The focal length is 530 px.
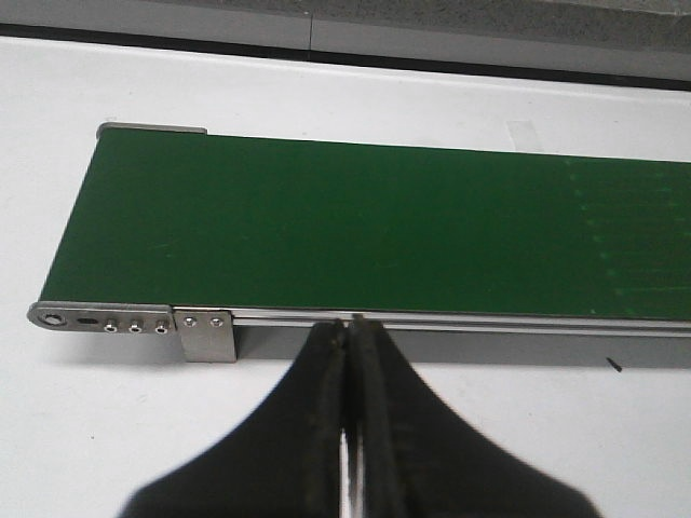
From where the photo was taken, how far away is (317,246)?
35.0 centimetres

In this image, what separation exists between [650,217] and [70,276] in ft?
1.315

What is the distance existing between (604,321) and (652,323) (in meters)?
0.033

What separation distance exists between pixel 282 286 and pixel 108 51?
382 millimetres

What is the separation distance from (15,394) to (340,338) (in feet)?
1.047

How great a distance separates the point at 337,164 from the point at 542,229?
0.512 feet

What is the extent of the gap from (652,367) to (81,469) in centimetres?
39.7

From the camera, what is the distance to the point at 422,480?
62 mm

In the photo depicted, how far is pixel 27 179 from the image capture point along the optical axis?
444 millimetres

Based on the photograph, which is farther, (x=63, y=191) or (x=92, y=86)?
(x=92, y=86)

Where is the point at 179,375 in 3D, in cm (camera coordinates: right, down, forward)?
(-11.2, 9.4, 35.8)

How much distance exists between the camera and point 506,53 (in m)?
0.585

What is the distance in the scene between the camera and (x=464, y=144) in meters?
0.532

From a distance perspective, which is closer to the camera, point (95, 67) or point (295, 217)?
point (295, 217)

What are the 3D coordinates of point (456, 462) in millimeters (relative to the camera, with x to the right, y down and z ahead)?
(14, 28, 66)

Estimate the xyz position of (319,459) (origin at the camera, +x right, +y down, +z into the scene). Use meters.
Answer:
(-0.003, 0.028, 0.067)

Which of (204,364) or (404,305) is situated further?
(204,364)

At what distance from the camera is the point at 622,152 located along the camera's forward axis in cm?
54.9

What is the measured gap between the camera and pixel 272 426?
3.00 inches

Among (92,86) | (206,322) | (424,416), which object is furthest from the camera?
(92,86)

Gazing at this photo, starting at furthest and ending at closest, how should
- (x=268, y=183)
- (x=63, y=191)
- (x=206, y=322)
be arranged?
1. (x=63, y=191)
2. (x=268, y=183)
3. (x=206, y=322)

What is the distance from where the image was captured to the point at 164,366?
36.0 cm

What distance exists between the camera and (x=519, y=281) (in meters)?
0.350
